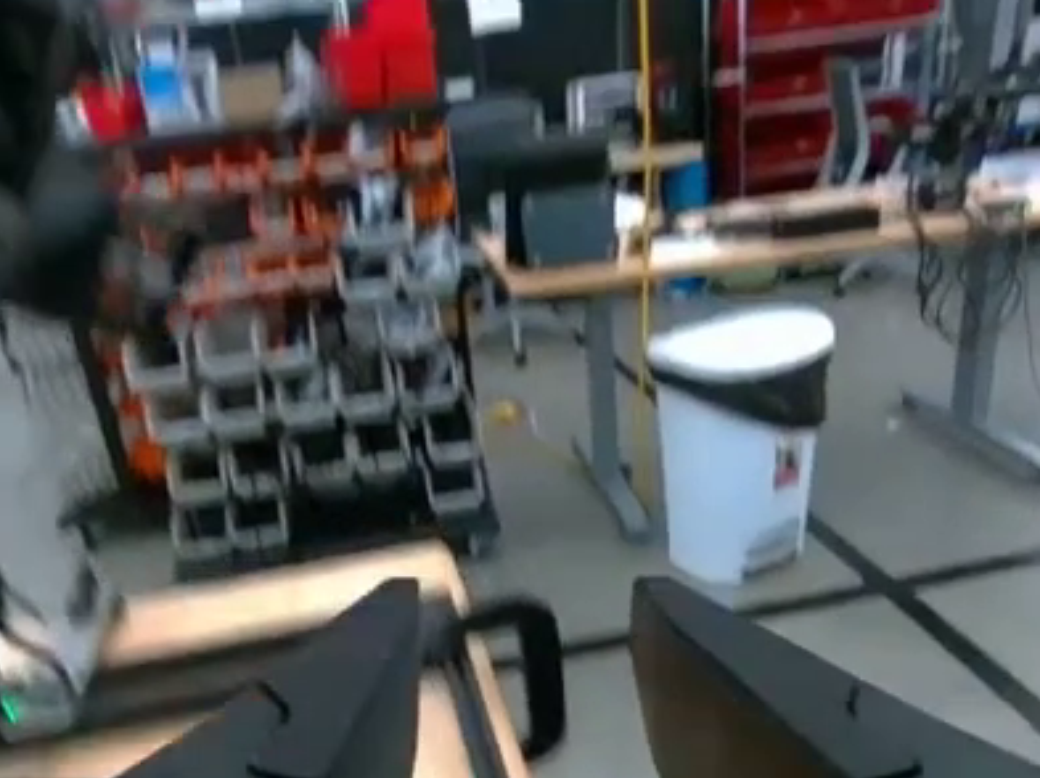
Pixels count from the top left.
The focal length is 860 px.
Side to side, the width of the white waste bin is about 37 centimetres.
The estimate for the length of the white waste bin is 66 centimetres.
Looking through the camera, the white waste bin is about 194 centimetres away.
